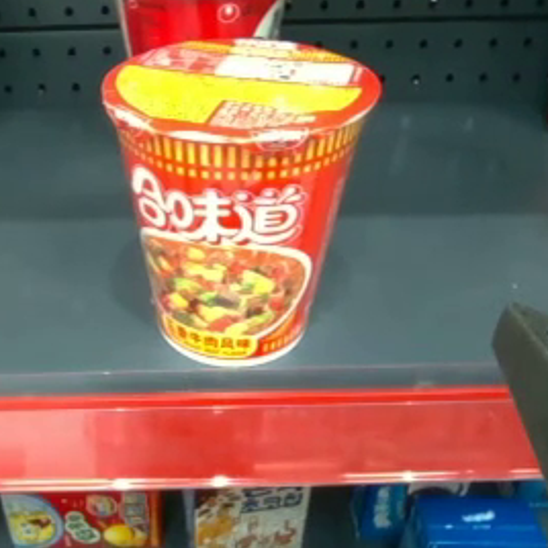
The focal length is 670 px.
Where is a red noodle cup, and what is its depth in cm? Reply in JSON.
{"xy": [238, 113], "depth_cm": 19.9}
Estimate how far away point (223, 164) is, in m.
0.194
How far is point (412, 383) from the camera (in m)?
0.253
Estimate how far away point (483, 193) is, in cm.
35.8
